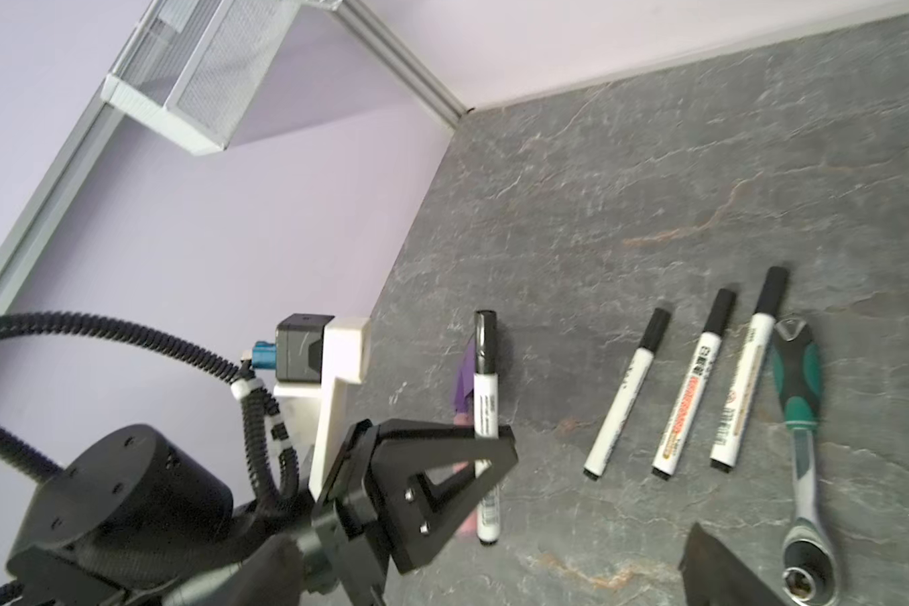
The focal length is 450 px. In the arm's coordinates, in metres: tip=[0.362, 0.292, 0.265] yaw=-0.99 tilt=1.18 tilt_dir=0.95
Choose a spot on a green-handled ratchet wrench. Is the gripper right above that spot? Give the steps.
Green-handled ratchet wrench: pixel (804, 446)
Going straight down, the gripper lands at: (785, 602)
Error right in the picture ≈ 0.035 m
Error up in the picture ≈ 0.073 m
Picture right, in the arm's axes = (cos(yaw), sin(yaw)) = (cos(-0.99), sin(-0.99)) = (0.549, -0.836)
Picture up, in the arm's axes = (-sin(yaw), cos(yaw)) = (0.836, 0.549)
Move = error right * picture right + error up * picture up = 0.035 * (0.549, -0.836) + 0.073 * (0.836, 0.549) = (0.080, 0.011) m
Target = tip + move = (0.362, 0.292) + (0.080, 0.011) = (0.442, 0.303) m
Length of the move = sqrt(0.080^2 + 0.011^2) = 0.081 m
Lined up (within 0.02 m)? 0.081 >= 0.02, so no
